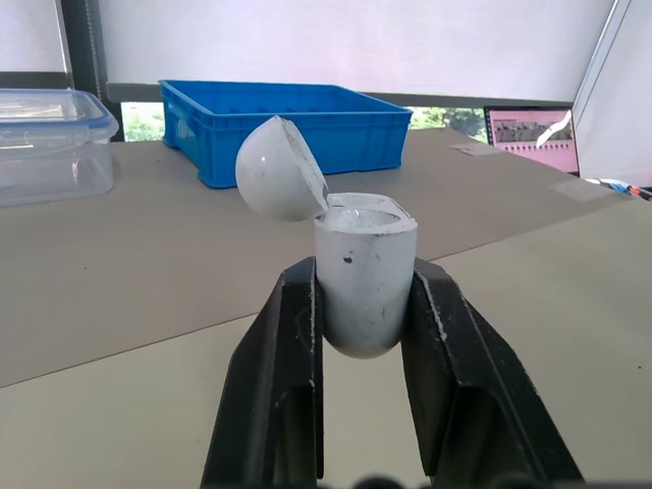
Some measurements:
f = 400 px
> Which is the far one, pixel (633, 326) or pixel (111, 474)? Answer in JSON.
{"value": "pixel (633, 326)"}
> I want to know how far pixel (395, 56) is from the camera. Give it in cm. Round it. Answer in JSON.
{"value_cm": 92}
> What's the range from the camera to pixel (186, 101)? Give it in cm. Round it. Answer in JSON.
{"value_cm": 45}
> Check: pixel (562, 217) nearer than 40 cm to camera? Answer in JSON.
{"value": false}
